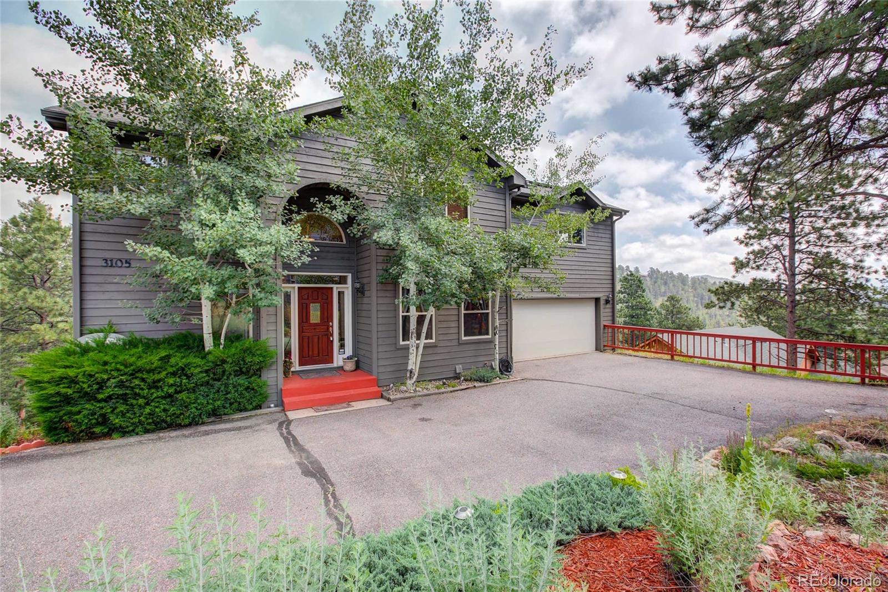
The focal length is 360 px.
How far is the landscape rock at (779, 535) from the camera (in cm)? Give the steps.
Opposite edges: (778, 519), (778, 549)
True size ~ 16.2 cm
Size in the image = 549 - 519 = 30 px
Depth = focal length * true size / size in the image = 360 * 16.2 / 30 = 194.4 cm
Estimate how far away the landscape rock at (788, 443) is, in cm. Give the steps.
Opposite edges: (777, 441), (802, 446)
True size ~ 27.5 cm
Size in the image = sqrt((802 - 777)**2 + (446 - 441)**2) = 25 px
Depth = focal length * true size / size in the image = 360 * 27.5 / 25 = 396.0 cm
